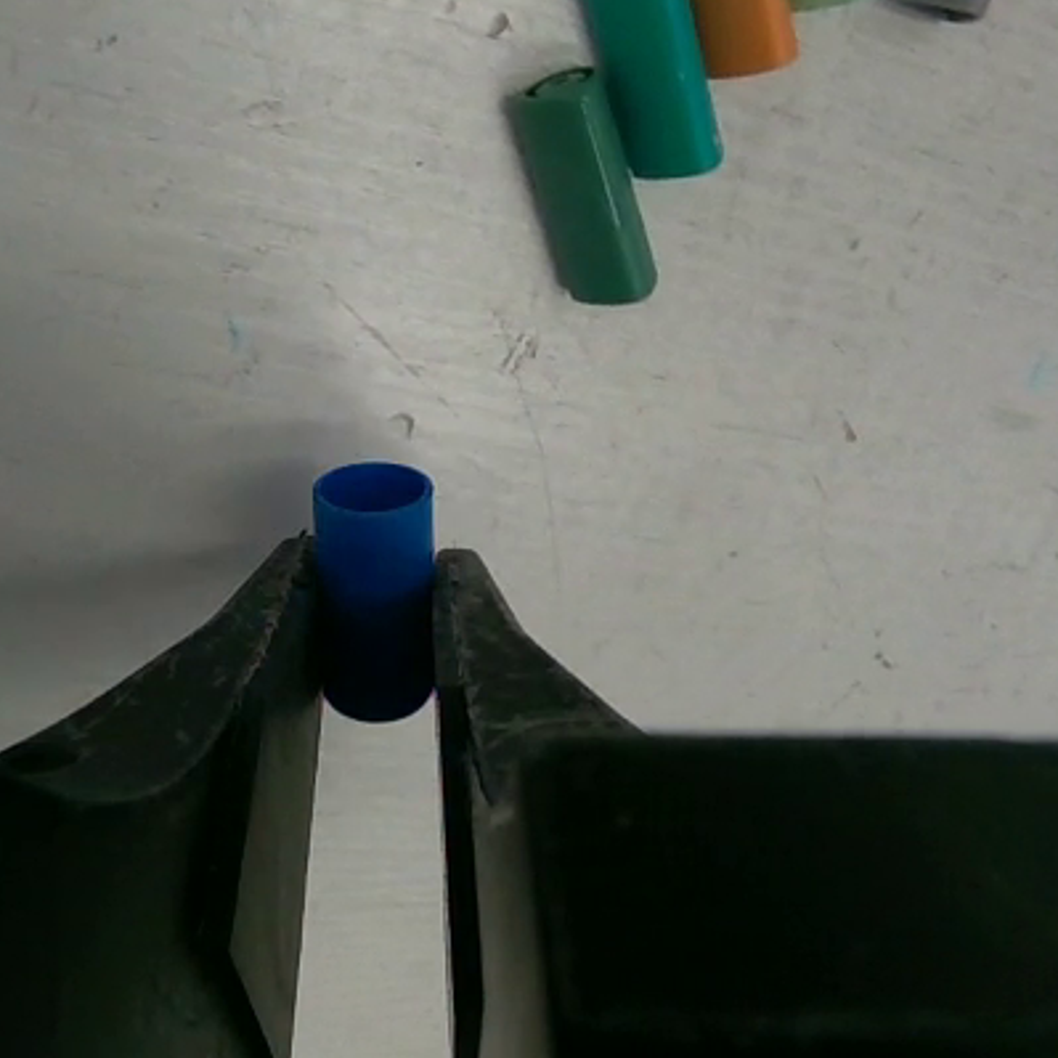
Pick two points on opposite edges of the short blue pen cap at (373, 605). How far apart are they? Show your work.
Physical span ~ 3.4 cm
Edges: (373, 462), (373, 722)
Span in the image = 722 - 462 = 260 px
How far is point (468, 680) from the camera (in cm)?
9.3
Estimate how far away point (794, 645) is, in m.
0.199
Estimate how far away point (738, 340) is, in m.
0.164
